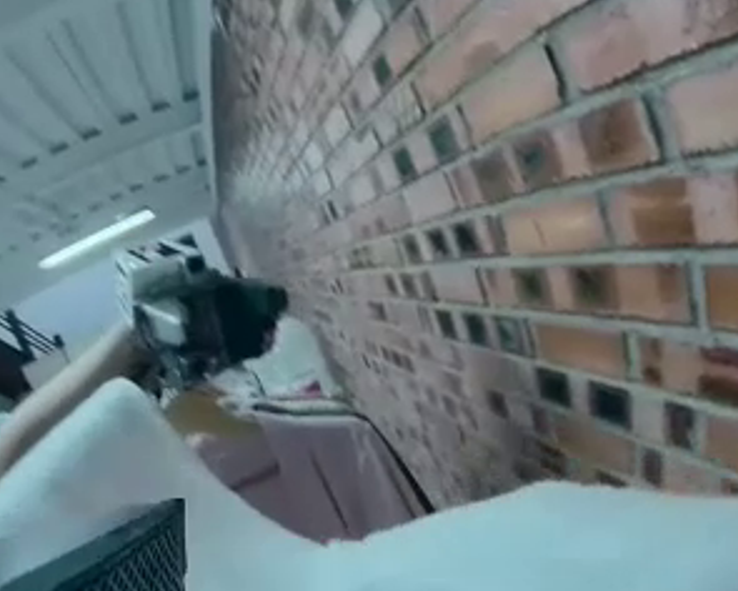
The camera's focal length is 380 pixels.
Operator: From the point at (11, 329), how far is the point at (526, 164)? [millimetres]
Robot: Around 6475 mm, point to point.
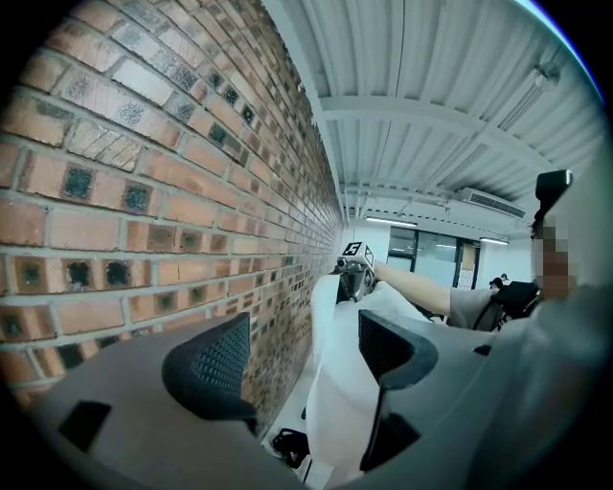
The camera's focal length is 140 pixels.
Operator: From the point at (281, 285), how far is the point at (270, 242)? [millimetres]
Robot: Around 257 mm, point to point.
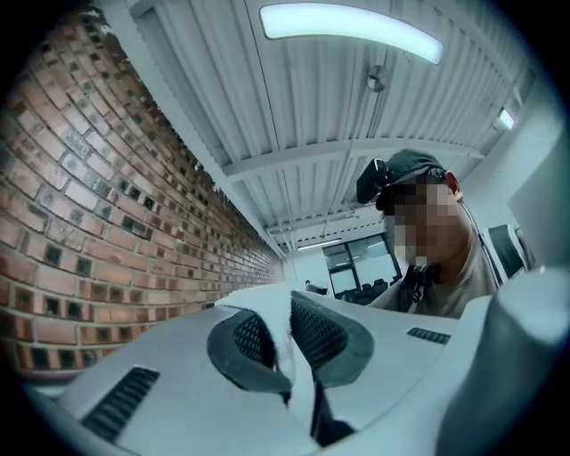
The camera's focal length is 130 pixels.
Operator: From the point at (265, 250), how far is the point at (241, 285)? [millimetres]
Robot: Around 1263 mm, point to point.
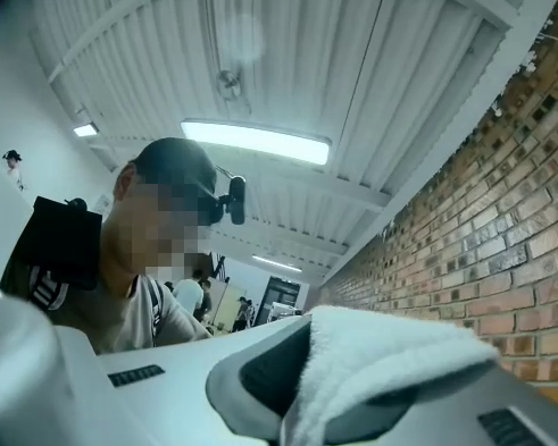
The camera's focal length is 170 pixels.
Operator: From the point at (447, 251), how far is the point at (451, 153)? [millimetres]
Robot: Around 515 mm, point to point.
